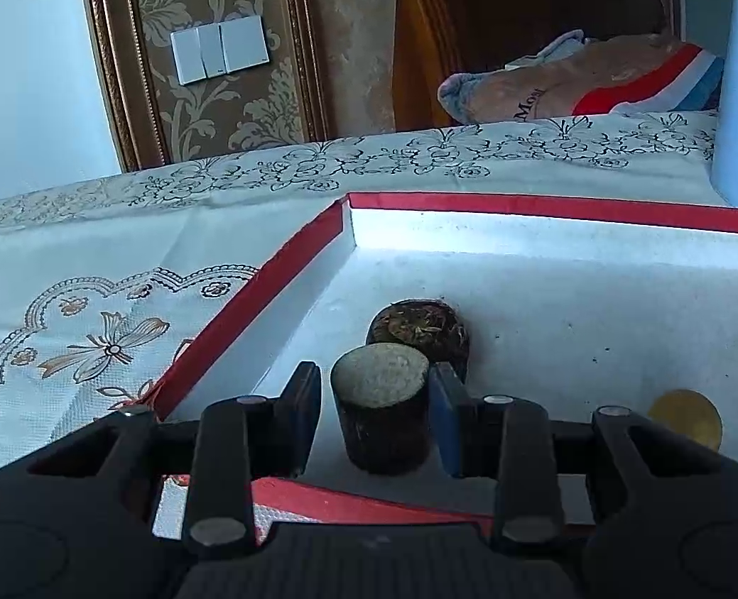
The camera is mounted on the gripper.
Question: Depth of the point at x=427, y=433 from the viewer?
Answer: 17.6 cm

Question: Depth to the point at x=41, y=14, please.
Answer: 60.5 cm

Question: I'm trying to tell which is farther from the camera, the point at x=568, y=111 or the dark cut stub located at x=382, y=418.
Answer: the point at x=568, y=111

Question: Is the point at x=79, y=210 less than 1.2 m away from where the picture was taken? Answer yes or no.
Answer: yes

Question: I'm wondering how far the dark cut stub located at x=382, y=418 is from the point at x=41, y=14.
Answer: 80.9 cm

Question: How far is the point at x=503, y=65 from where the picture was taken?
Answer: 118.9 cm

